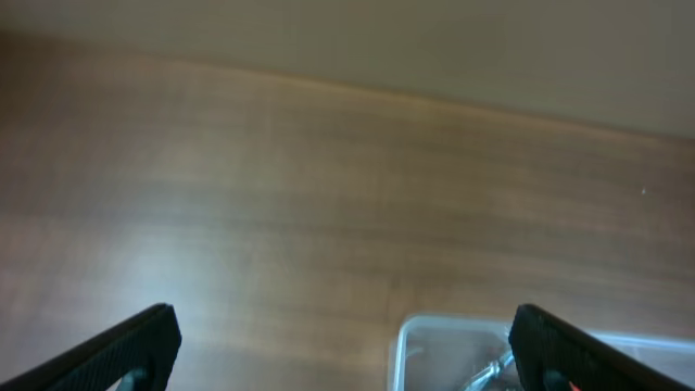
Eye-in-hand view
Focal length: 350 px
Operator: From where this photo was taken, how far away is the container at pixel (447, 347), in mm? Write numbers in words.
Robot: Three hundred eighty-two millimetres.
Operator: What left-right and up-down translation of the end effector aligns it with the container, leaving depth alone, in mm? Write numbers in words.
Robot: Right: one hundred nine millimetres; down: two hundred forty-three millimetres.
